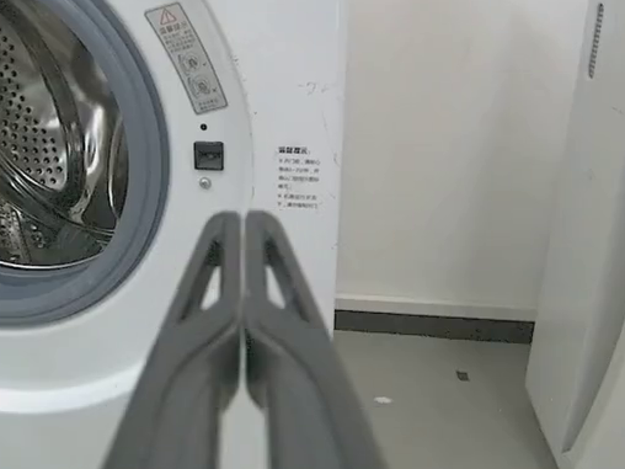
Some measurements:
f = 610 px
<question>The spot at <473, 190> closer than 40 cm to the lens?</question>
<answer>No.</answer>
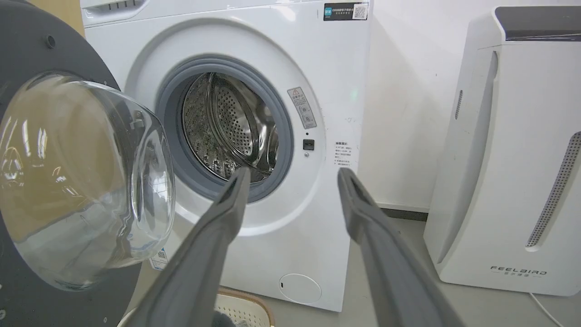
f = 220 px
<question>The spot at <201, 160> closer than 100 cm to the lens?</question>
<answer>Yes.</answer>
